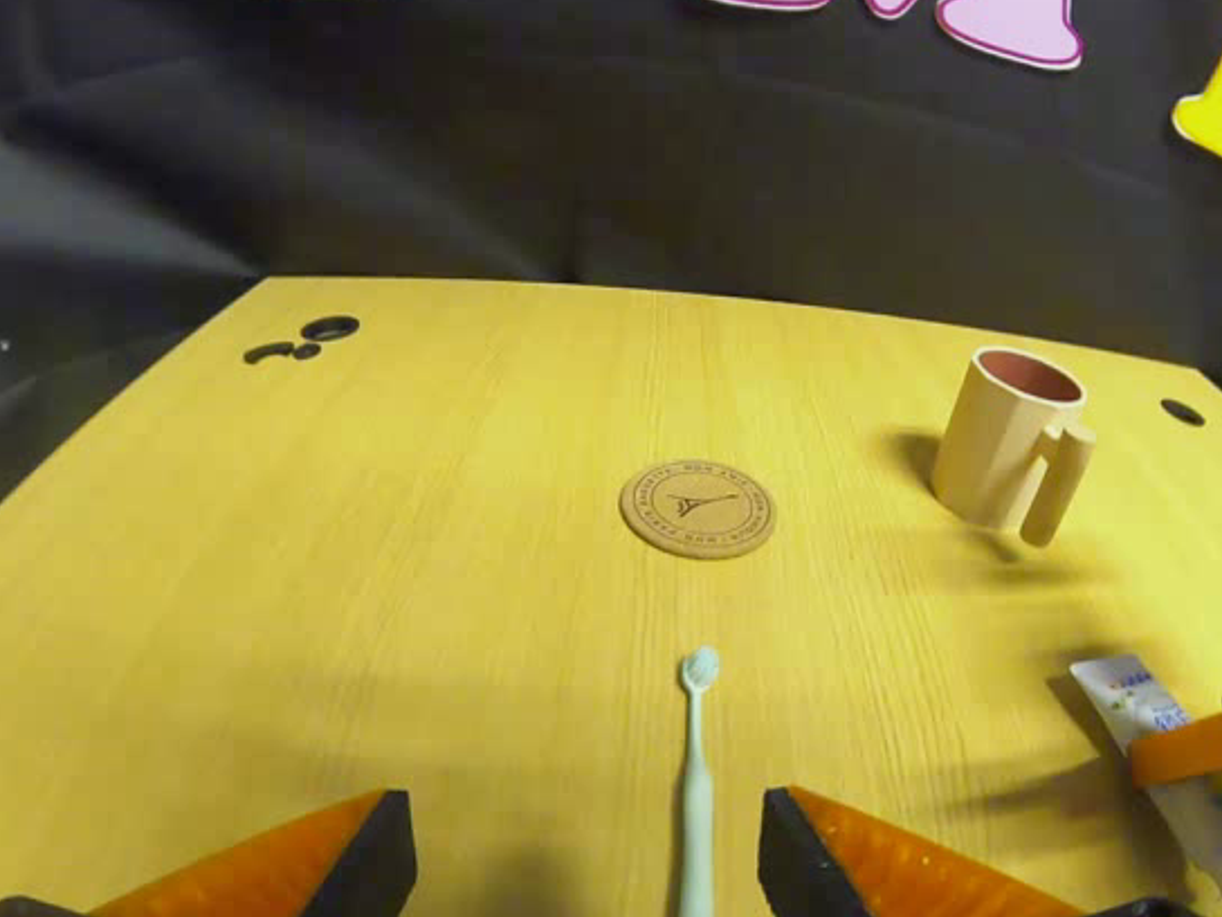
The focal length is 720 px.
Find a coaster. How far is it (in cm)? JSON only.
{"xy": [697, 509], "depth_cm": 40.5}
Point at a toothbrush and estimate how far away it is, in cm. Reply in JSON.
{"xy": [695, 830], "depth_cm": 23.4}
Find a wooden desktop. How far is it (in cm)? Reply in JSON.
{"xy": [234, 605], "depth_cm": 32.1}
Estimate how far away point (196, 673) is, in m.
0.282
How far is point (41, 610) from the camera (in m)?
0.298
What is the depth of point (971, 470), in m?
0.389
